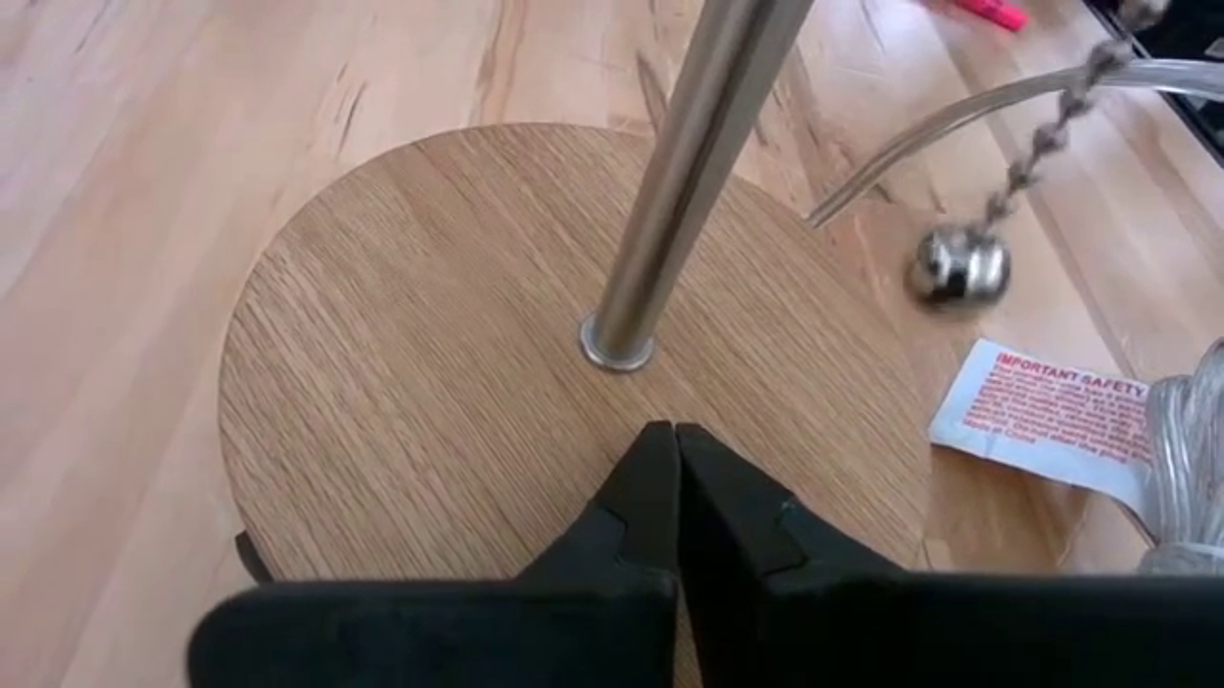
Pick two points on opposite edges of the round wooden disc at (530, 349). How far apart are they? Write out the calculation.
Actual size ≈ 13.7 cm
Edge pixels: (224, 362), (896, 334)
Apparent size = √((896 - 224)² + (362 - 334)²) = 673 px
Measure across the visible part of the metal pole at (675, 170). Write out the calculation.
Actual size ≈ 1.1 cm
Edge pixels: (650, 159), (720, 190)
Apparent size = √((720 - 650)² + (190 - 159)²) = 77 px
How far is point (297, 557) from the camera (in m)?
0.093
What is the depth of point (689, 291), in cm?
13.5
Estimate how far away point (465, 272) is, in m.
0.124
